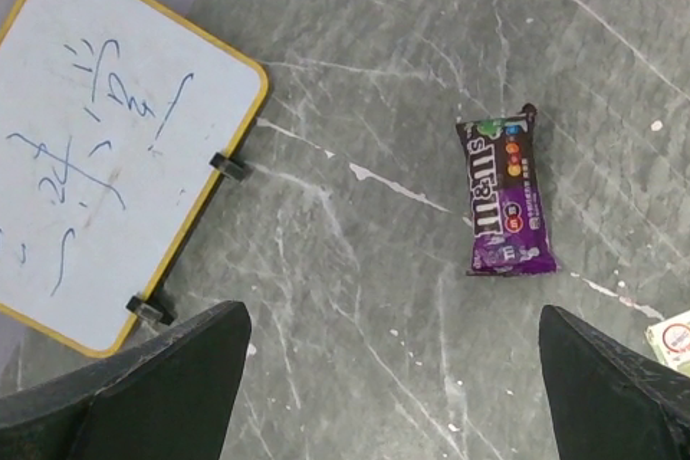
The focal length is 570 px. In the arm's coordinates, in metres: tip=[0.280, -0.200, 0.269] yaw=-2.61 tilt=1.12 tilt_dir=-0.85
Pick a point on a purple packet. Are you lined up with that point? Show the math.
Purple packet: at (509, 224)
Going straight down, the gripper lands at: (561, 354)
Error right in the picture ≈ -0.028 m
Error up in the picture ≈ 0.087 m
Picture right, in the arm's axes = (cos(yaw), sin(yaw)) = (cos(-2.61), sin(-2.61)) = (-0.862, -0.507)
Picture up, in the arm's axes = (-sin(yaw), cos(yaw)) = (0.507, -0.862)
Move = error right · picture right + error up · picture up = -0.028 · (-0.862, -0.507) + 0.087 · (0.507, -0.862) = (0.068, -0.061) m
Target = tip + move = (0.280, -0.200) + (0.068, -0.061) = (0.348, -0.261) m
Distance to move = √(0.068² + (-0.061)²) = 0.091 m
Lined up (within 0.02 m)? 0.091 ≥ 0.02, so no
